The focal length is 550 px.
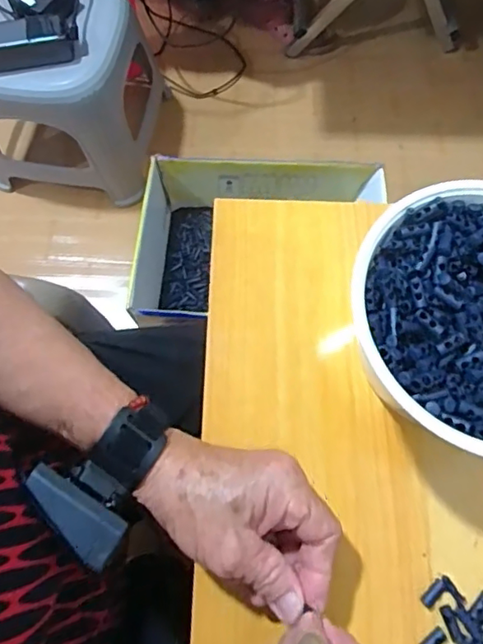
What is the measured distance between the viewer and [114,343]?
514mm

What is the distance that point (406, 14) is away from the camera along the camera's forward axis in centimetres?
116.6

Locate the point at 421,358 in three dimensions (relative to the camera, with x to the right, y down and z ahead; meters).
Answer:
(0.106, 0.018, 0.341)

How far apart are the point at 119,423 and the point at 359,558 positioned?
187 millimetres

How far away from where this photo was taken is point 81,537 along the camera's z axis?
13.80 inches

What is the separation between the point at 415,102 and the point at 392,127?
75 millimetres

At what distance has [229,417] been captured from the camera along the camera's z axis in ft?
1.42

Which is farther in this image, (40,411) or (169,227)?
(169,227)

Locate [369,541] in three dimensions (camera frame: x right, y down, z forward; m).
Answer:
(0.086, 0.142, 0.416)

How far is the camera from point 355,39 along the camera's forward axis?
114.3cm

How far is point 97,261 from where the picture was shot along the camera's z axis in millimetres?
1006

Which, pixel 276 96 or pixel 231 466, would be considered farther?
pixel 276 96

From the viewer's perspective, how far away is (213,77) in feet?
3.61

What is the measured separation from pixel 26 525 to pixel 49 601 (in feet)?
0.17

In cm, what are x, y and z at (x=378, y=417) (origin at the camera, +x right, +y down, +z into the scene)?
(10.2, 6.6, 43.8)

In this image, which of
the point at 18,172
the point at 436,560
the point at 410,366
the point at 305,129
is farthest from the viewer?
the point at 305,129

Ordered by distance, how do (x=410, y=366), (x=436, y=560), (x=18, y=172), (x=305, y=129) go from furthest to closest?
(x=305, y=129) > (x=18, y=172) > (x=436, y=560) > (x=410, y=366)

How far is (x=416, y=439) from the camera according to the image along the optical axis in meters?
0.43

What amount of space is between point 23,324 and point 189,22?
105.0cm

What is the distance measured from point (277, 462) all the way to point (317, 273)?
0.16 m

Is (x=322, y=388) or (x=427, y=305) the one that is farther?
(x=322, y=388)

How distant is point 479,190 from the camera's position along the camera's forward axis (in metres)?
0.36

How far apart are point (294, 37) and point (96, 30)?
47.1 cm
